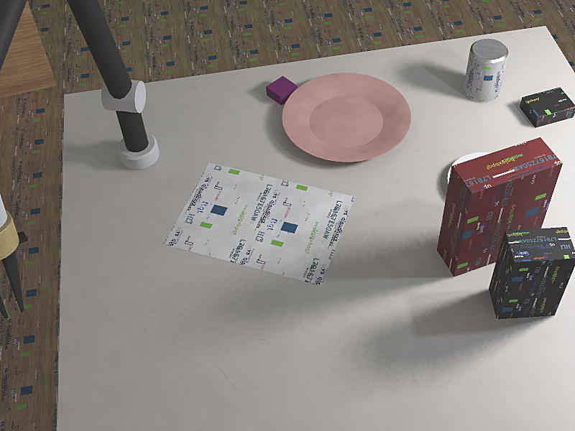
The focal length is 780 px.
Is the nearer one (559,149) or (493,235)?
(493,235)

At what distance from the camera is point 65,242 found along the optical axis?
4.663 feet

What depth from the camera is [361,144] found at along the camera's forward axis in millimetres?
1542

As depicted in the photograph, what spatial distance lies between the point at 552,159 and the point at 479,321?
28.7cm

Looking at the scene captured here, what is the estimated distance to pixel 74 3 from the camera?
1.19 meters

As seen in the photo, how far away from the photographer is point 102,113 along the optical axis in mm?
1635

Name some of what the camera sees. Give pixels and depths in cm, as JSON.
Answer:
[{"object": "plate", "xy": [346, 117], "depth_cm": 159.1}, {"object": "can", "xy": [485, 70], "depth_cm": 153.9}, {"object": "box", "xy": [495, 202], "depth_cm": 121.0}]

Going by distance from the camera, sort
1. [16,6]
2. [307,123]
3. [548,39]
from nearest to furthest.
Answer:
[16,6], [307,123], [548,39]

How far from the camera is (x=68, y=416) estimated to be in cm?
120.4

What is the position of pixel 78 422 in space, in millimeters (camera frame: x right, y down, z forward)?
(-319, 316, 1198)

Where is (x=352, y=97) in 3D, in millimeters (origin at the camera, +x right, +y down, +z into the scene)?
(135, -246, 1628)

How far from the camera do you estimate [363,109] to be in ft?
5.26

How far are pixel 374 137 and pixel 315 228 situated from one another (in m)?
0.26

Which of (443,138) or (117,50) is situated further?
(443,138)

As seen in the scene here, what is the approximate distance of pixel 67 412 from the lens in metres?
1.21

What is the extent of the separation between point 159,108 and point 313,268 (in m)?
0.52

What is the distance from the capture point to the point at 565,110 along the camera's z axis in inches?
60.72

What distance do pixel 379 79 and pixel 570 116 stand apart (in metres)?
0.39
